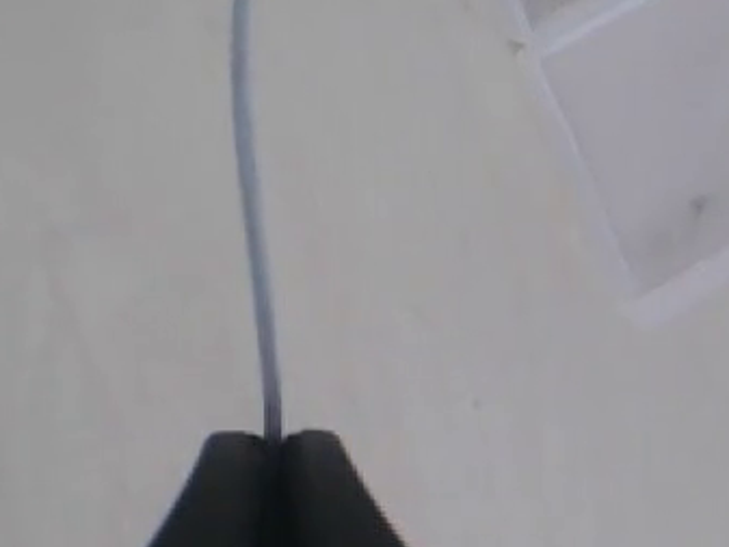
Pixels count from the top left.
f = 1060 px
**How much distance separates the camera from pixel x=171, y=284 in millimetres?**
Pixel x=171, y=284 sits about 300 mm away.

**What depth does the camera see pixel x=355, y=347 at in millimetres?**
It's 320 mm away.

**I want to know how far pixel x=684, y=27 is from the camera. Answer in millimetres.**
I'd estimate 324 mm.

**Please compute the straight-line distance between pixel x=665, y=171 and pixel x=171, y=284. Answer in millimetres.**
Estimated: 153 mm.

